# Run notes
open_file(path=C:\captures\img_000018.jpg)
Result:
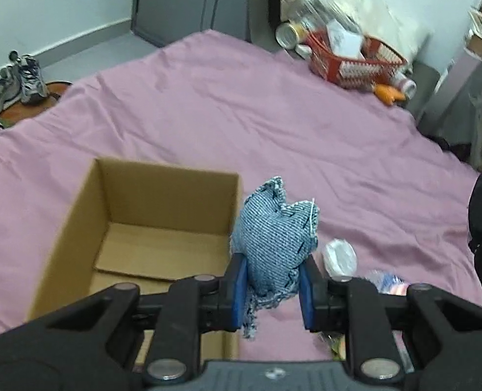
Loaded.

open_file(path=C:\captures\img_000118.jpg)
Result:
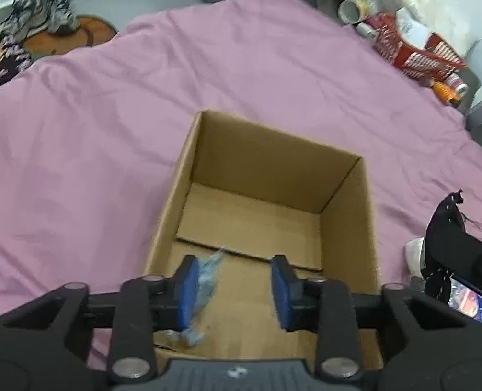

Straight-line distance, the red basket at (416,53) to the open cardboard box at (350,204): 47 cm.
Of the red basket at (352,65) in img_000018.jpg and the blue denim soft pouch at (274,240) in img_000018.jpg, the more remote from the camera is the red basket.
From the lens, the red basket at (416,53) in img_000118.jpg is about 59 cm away.
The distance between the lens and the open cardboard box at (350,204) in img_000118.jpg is 31 cm.
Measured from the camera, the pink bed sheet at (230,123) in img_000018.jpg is 55 cm away.
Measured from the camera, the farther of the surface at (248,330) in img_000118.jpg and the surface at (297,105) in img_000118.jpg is the surface at (297,105) in img_000118.jpg.
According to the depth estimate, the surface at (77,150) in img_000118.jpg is 34 cm from the camera.
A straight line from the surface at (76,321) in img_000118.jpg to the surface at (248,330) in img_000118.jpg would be 23 cm long.
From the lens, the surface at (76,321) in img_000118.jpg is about 8 cm away.
